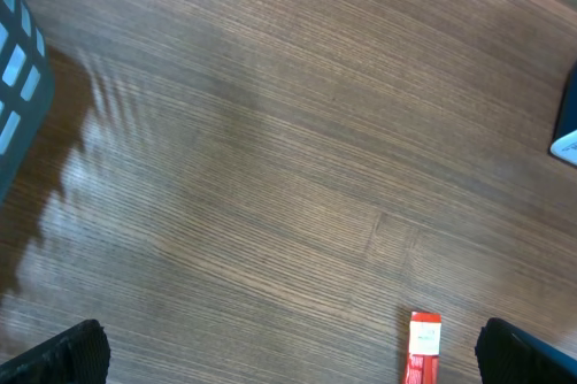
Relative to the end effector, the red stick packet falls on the right.
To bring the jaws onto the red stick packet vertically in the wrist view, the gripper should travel 18.2 cm down.
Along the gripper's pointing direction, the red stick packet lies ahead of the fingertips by 14.3 cm.
